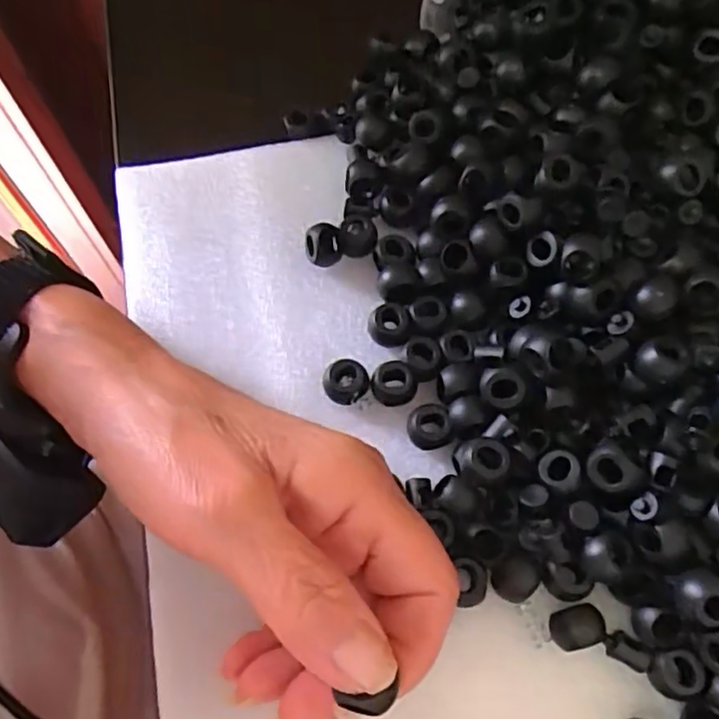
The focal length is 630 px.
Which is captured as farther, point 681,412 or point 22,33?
point 22,33

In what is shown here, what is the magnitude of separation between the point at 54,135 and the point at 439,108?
0.409 m

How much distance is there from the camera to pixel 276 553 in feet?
0.501

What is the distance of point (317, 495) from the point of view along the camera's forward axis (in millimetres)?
169

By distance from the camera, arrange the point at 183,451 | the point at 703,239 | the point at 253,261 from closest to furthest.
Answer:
1. the point at 183,451
2. the point at 703,239
3. the point at 253,261

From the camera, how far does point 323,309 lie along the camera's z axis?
10.58 inches

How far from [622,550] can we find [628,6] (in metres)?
0.214

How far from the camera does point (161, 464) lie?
6.49 inches

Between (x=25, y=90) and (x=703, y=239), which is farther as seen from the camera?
(x=25, y=90)

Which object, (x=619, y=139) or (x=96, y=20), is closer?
(x=619, y=139)

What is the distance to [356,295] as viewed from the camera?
27.0 centimetres

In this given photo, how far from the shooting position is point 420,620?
0.172 m

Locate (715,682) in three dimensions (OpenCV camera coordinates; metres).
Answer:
(0.114, 0.104, 0.200)

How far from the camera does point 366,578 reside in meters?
0.176

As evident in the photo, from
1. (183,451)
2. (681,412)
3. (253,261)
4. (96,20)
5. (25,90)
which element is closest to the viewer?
(183,451)

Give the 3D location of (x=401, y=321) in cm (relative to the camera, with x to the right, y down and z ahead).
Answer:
(1.6, -1.4, 25.5)

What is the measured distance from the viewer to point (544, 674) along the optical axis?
21.4 centimetres

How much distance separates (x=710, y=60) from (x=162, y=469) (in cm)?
27.4

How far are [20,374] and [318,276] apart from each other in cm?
12.3

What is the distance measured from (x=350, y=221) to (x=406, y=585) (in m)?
0.160

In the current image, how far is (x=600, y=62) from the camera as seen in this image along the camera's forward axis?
0.262 meters

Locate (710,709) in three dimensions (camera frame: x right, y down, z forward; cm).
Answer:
(11.2, 11.2, 19.9)

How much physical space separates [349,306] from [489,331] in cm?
5.9
